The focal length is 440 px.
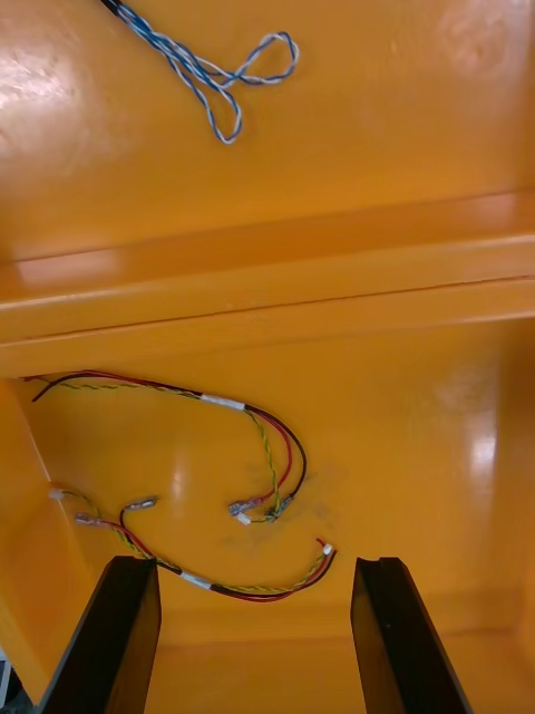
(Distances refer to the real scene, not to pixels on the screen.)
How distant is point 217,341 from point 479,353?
0.482 feet

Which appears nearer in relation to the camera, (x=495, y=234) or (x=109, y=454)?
(x=495, y=234)

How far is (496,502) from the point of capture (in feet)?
0.88

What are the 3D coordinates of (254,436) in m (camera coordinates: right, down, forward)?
(-0.002, 0.046, 0.253)

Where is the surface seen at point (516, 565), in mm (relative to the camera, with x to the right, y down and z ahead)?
(172, 139, 290)

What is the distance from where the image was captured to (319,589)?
0.30 metres

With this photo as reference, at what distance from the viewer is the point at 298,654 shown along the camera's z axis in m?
0.32

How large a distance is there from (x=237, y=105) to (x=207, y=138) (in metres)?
0.02

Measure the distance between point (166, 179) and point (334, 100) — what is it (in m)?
0.08

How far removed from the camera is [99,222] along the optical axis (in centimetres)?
20.7

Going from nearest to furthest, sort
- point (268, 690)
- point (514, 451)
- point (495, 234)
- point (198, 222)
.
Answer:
point (495, 234) → point (198, 222) → point (514, 451) → point (268, 690)

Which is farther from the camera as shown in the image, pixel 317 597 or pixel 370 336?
pixel 317 597

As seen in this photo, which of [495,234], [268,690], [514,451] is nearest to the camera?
[495,234]

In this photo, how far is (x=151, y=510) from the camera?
0.28 metres

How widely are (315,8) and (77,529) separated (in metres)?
0.31

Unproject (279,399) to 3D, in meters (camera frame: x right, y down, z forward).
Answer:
(0.012, 0.024, 0.243)

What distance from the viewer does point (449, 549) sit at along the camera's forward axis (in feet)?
0.94

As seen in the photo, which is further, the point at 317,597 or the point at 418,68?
the point at 317,597

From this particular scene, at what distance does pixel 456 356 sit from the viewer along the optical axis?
0.23 meters

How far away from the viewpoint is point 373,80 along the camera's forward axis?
0.585 ft

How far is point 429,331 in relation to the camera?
8.83 inches

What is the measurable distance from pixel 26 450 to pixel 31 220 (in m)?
0.13

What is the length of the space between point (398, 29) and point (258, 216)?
9.1 centimetres
